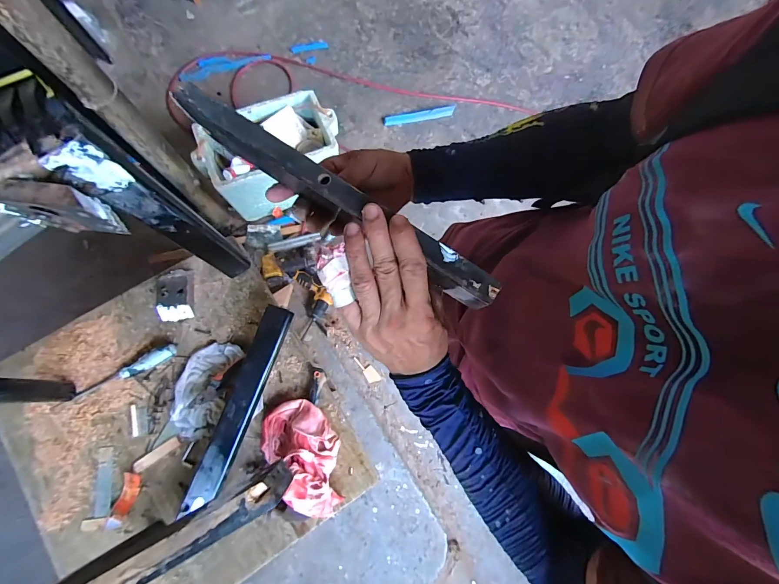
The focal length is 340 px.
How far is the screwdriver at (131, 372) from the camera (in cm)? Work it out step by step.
Edges: (73, 399), (176, 347)
True span across the line of sight ≈ 22.7 cm
Span in pixels = sqrt((176 - 73)^2 + (399 - 347)^2) = 115 px
Distance = focal length * true span / span in pixels = 340 * 22.7 / 115 = 67.1 cm
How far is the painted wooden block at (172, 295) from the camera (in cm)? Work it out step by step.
Edges: (174, 270), (174, 322)
True span across the line of sight ≈ 10.9 cm
Span in pixels = 322 - 270 = 52 px
Distance = focal length * true span / span in pixels = 340 * 10.9 / 52 = 71.3 cm
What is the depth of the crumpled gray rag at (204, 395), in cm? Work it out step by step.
Edges: (221, 342), (184, 441)
True span across the line of sight ≈ 20.5 cm
Span in pixels = sqrt((221 - 184)^2 + (441 - 342)^2) = 106 px
Distance = focal length * true span / span in pixels = 340 * 20.5 / 106 = 65.8 cm
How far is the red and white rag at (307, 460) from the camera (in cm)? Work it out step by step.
Edges: (282, 403), (331, 516)
True span across the line of sight ≈ 22.7 cm
Span in pixels = sqrt((331 - 282)^2 + (516 - 403)^2) = 123 px
Distance = focal length * true span / span in pixels = 340 * 22.7 / 123 = 62.7 cm
